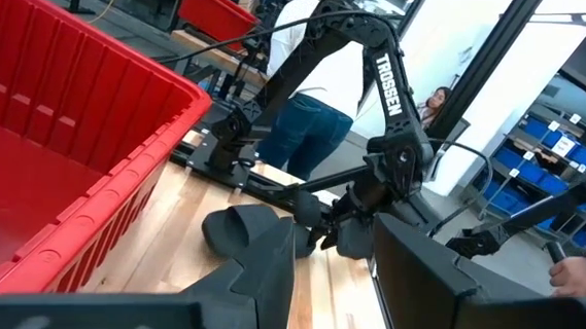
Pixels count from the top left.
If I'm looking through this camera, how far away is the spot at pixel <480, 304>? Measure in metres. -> about 0.05 metres
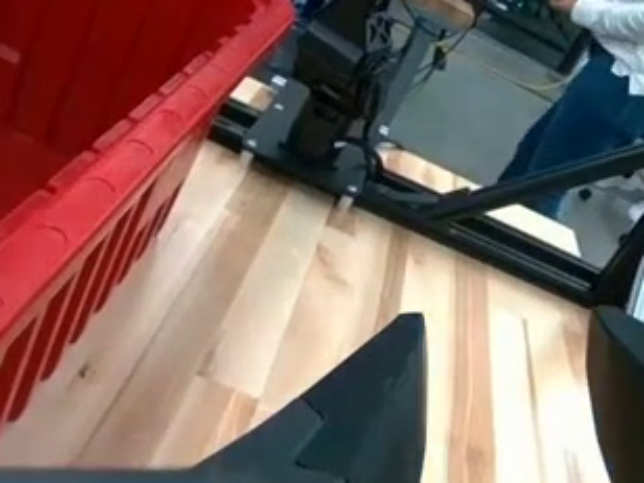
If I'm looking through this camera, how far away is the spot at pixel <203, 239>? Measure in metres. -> about 0.58 metres
